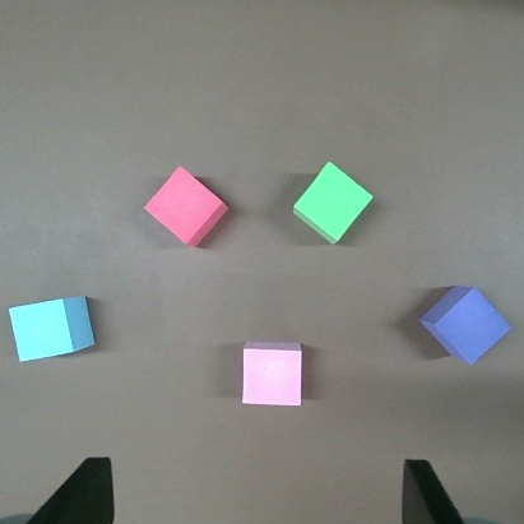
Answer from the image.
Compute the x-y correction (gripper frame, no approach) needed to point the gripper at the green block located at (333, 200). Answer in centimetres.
Right: 5.7 cm, up: 13.6 cm
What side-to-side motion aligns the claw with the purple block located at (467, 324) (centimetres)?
Right: 20.1 cm
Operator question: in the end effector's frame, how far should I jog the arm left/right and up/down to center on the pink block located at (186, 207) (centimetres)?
Left: 9.7 cm, up: 12.9 cm
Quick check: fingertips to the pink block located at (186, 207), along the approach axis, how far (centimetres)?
Roughly 36.8 cm
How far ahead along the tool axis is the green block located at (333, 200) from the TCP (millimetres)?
Roughly 367 mm
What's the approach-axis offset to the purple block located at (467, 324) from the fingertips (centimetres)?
Roughly 36.6 cm
